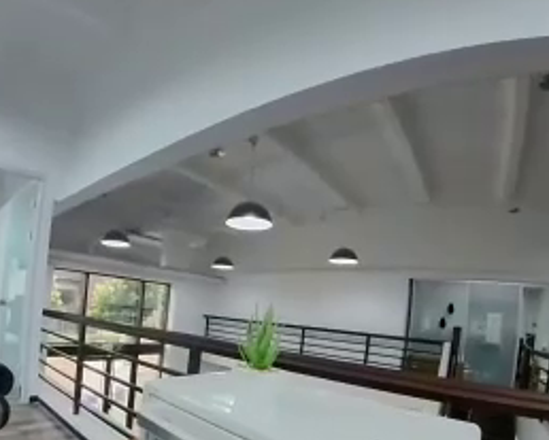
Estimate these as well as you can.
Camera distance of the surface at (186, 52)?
6.8 feet
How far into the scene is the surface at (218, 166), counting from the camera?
15.0 feet
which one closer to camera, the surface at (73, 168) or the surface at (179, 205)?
the surface at (73, 168)
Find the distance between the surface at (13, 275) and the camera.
8.6 feet
